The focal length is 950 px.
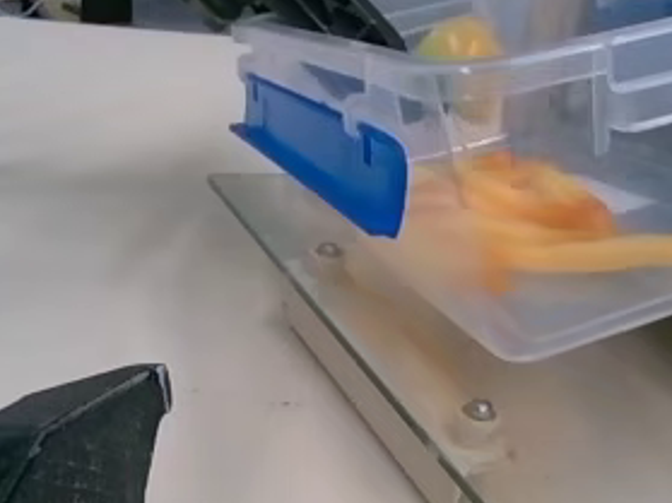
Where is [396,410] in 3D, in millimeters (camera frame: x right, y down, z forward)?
(18, 48, 285)

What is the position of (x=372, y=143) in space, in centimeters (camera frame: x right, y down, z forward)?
(0.9, -2.6, 23.5)

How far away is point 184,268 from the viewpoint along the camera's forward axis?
394 mm

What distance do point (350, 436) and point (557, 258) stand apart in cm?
9.5

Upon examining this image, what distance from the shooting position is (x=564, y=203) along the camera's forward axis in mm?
240

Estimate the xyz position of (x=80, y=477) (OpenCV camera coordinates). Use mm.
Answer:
(-21, 19, 82)

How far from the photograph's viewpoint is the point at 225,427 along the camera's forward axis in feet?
0.959

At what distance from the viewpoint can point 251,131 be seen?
0.334 m

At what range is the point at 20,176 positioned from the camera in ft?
1.512

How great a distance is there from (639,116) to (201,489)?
0.501ft

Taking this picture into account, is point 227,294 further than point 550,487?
Yes

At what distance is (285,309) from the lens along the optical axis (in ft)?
1.173

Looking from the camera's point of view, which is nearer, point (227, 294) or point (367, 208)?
point (367, 208)

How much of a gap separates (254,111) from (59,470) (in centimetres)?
26.3

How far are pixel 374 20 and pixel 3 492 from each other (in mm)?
289

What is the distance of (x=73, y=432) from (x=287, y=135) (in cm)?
22.6

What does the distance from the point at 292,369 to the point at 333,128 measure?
101 millimetres

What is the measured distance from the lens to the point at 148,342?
336mm

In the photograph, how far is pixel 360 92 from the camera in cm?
23.8

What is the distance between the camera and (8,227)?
1.354ft
